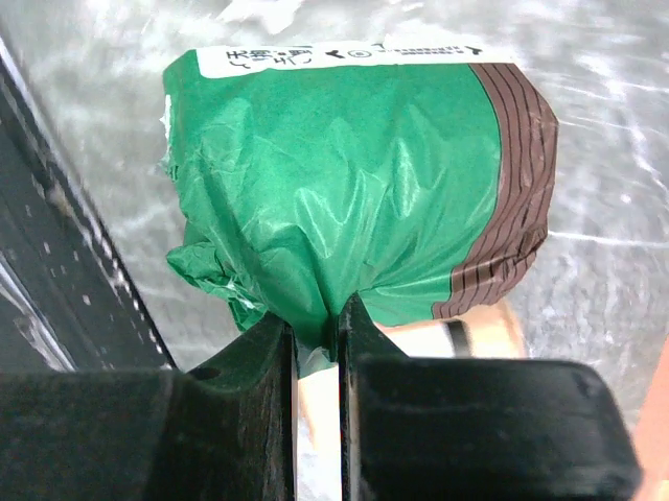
Query: Of the point at [147, 229] and the point at [543, 195], which is a longer way from the camera?
Result: The point at [147, 229]
Query: Guess how far the point at [469, 54] is from the lens.
Result: 14.7 cm
Query: Compute the depth of the point at [587, 67] in camera coordinates.
Result: 24.6 cm
Query: Next: depth of the point at [139, 117] minus depth of the point at [253, 347].
Result: 12.9 cm
Query: Range to the point at [440, 36]?
Result: 22.5 cm
Query: Find the real distance, not the image one, between the point at [440, 36] and the point at [147, 229].
Result: 20.4 cm
